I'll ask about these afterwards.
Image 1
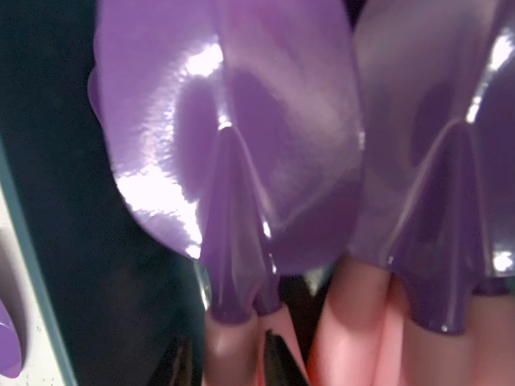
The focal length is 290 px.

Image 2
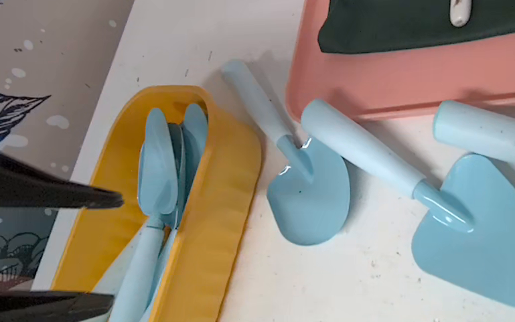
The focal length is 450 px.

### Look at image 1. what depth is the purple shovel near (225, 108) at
72 mm or so.

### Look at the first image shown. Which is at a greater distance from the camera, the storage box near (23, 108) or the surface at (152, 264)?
The surface at (152, 264) is deeper.

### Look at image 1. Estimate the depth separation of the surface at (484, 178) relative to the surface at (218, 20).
Roughly 21 mm farther from the camera.

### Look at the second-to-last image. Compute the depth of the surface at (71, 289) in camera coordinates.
Approximately 84 mm.

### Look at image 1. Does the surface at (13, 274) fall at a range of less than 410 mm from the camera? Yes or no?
yes

